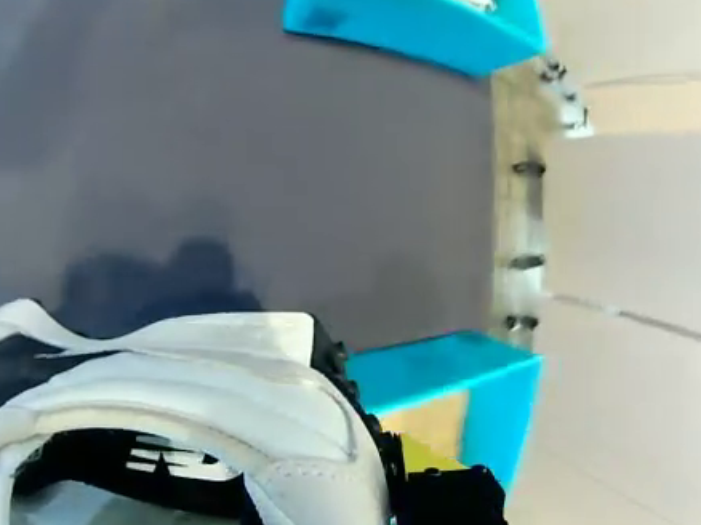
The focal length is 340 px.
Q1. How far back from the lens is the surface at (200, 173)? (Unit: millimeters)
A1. about 321 mm

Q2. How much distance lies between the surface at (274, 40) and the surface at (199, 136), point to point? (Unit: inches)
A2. about 5.8 in

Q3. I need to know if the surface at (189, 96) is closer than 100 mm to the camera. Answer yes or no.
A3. no

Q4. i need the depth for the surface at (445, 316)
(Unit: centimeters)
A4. about 47.1 cm

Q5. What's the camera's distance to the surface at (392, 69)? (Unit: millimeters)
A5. about 396 mm

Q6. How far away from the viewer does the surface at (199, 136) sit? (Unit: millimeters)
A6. about 315 mm

